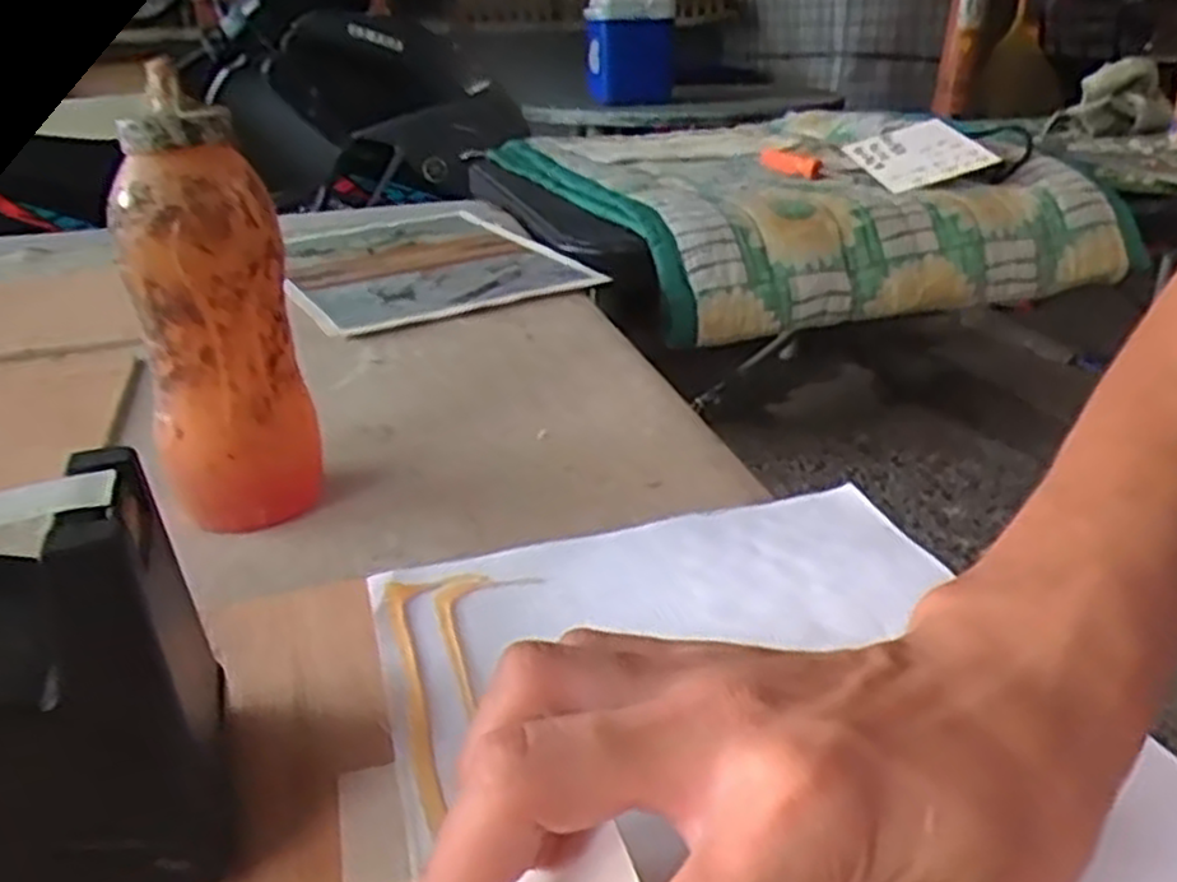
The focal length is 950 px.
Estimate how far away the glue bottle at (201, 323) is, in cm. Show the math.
Edge pixels: (157, 57), (265, 528)
True span ≈ 19.1 cm
Apparent span = √((265 - 157)² + (528 - 57)²) = 483 px
Depth = focal length × true span / apparent span = 950 × 19.1 / 483 = 37.6 cm
